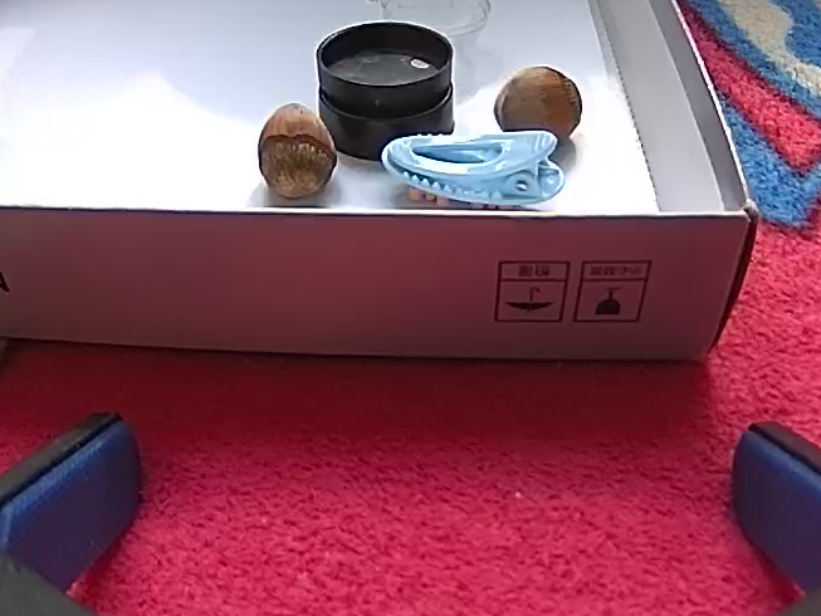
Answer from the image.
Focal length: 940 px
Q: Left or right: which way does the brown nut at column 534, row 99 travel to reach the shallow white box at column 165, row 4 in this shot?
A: left
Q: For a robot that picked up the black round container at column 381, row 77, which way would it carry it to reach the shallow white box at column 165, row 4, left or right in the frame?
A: left
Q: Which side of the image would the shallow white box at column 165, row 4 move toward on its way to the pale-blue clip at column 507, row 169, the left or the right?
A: right
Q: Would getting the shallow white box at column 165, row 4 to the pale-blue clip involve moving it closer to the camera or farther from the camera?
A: closer
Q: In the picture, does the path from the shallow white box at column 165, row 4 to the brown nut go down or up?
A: down
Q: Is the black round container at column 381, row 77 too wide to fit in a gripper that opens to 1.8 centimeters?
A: yes
